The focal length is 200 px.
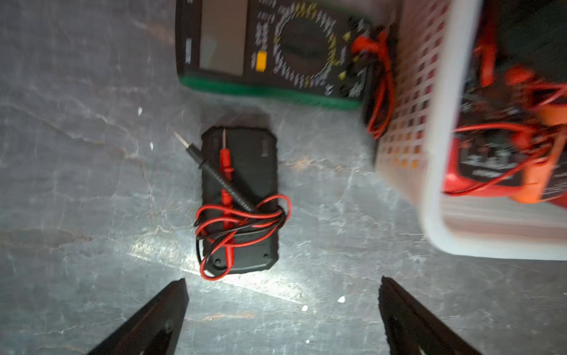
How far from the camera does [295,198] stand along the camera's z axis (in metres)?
0.217

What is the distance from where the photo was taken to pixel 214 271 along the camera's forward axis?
16.4cm

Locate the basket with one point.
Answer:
[408,122]

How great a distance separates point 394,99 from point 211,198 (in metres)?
0.190

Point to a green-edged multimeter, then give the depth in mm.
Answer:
(270, 52), 166 mm

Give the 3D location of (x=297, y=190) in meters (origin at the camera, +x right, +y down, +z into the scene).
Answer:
(0.017, 0.015, 0.217)

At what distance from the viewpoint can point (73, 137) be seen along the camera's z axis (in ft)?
0.545

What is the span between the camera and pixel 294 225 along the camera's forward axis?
0.221 meters

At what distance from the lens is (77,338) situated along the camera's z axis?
0.187 m

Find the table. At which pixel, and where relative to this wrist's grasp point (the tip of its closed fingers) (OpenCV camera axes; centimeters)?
(76, 185), offset (-17.6, -4.3, 7.6)

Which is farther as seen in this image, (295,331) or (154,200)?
(295,331)

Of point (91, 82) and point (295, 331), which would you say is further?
point (295, 331)

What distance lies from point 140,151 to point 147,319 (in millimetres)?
150

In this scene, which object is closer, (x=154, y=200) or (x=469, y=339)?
(x=154, y=200)

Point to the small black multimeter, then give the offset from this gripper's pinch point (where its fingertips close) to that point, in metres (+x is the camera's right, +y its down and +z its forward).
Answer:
(242,197), offset (-0.031, -0.034, 0.065)

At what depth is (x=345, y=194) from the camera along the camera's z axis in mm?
230

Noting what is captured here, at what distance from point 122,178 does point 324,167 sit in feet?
0.640

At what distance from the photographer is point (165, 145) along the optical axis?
0.598 ft

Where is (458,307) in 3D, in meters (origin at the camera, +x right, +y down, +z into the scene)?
(0.265, 0.184, 0.298)

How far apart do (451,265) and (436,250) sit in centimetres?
3.8

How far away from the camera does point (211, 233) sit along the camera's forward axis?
0.509ft
